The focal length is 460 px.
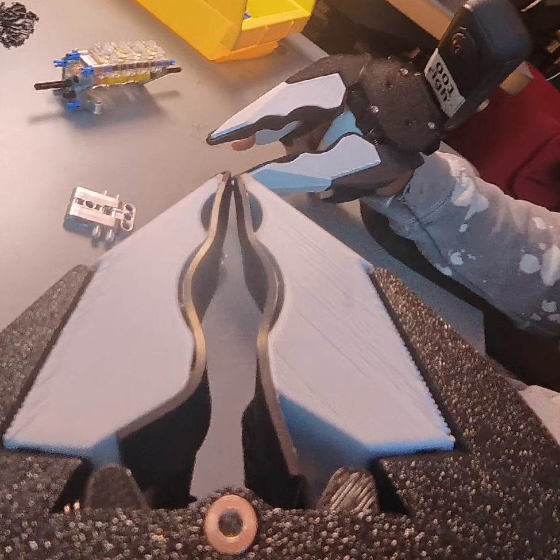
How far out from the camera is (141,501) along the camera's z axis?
0.200 ft

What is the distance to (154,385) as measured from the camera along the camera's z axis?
7.3 cm

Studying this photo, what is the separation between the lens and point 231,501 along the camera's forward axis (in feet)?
0.19

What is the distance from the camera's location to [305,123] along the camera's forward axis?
1.098 ft

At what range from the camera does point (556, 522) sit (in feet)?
0.21

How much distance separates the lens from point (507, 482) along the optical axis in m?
0.07

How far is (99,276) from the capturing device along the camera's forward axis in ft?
0.30

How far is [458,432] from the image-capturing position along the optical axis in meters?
0.07
